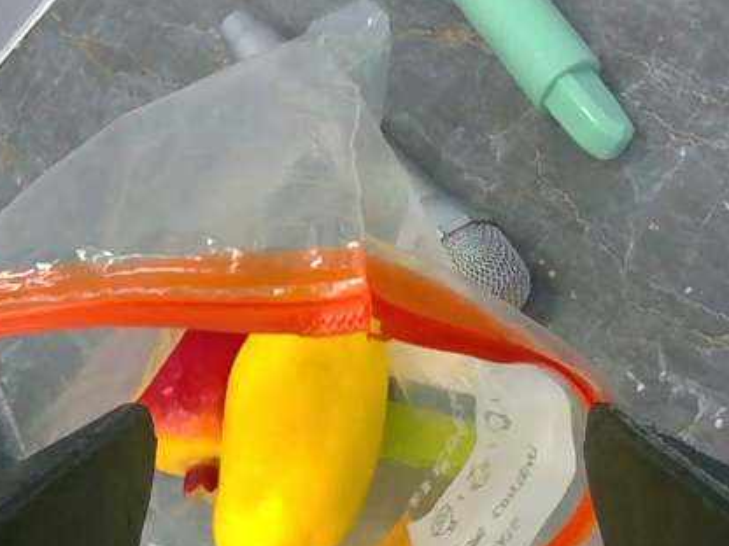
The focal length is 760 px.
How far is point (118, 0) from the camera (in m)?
0.493
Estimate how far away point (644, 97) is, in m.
0.323
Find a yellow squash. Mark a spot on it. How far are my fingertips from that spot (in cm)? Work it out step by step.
Where the fingertips would meet: pixel (368, 417), depth: about 15.0 cm
Yellow squash: pixel (305, 391), depth: about 27.0 cm
Ahead = object depth - fingertip depth = 27.0 - 15.0 = 12.0 cm
Right of the fingertips: about -2.4 cm
Down from the fingertips: about 0.4 cm
Straight-line distance = sqrt(ahead^2 + right^2 + down^2) = sqrt(12.0^2 + (-2.4)^2 + 0.4^2) = 12.2 cm
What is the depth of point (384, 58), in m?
0.386
